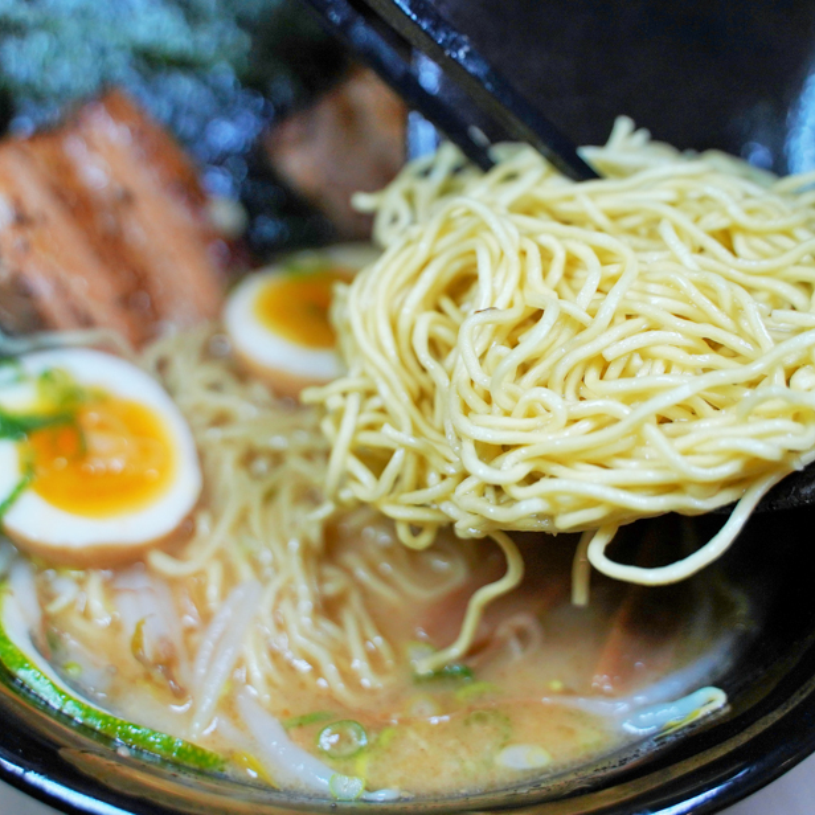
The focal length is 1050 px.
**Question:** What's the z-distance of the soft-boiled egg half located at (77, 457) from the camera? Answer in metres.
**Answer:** 0.210m

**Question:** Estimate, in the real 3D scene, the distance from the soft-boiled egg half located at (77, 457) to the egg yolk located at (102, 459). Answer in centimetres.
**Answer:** 0.5cm

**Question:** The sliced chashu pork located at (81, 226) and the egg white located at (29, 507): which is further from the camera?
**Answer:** the sliced chashu pork

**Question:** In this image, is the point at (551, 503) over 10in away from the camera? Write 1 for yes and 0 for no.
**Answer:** 0

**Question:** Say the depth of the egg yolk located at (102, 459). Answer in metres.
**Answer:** 0.211m

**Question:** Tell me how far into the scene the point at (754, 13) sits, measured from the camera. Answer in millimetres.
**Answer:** 250mm

